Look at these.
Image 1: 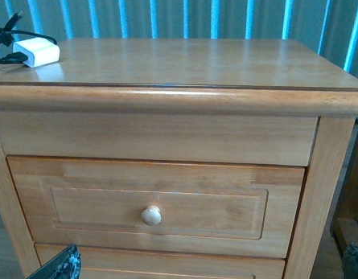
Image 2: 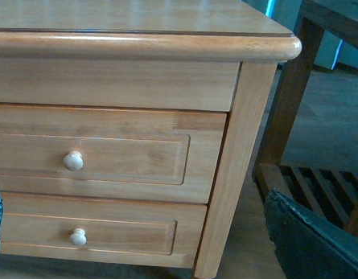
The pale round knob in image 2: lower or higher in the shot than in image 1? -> higher
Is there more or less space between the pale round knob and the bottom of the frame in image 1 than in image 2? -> less
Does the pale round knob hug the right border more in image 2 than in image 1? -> no
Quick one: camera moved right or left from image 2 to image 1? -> left
